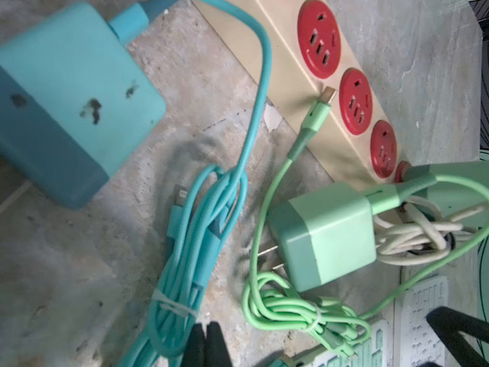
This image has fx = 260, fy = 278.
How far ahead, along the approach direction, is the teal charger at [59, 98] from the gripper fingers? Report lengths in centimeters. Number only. 1.0
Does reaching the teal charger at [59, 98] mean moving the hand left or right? left
